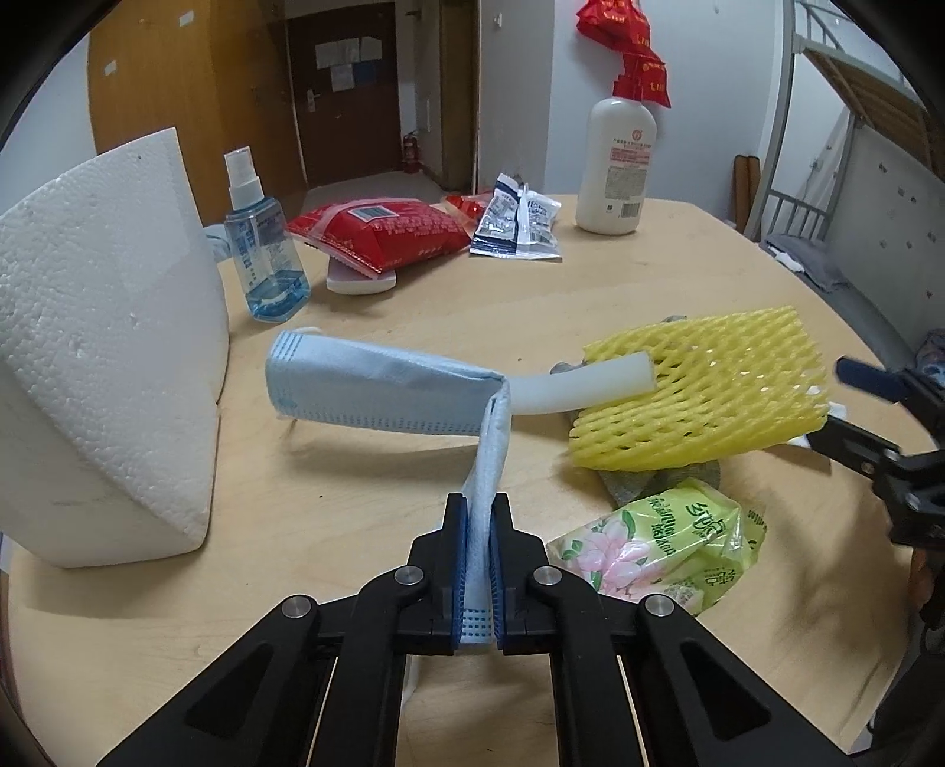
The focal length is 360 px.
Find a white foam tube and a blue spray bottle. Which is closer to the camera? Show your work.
White foam tube: pixel (585, 387), depth: about 15.4 cm
Blue spray bottle: pixel (263, 248), depth: about 19.4 cm
Depths: 15.4 < 19.4
Closer: white foam tube
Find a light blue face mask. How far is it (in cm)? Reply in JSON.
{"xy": [384, 390], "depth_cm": 12.8}
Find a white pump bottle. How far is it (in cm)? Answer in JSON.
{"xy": [618, 166], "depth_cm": 26.0}
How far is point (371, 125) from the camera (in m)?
2.707
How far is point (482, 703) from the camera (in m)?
0.095
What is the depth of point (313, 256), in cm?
29.4
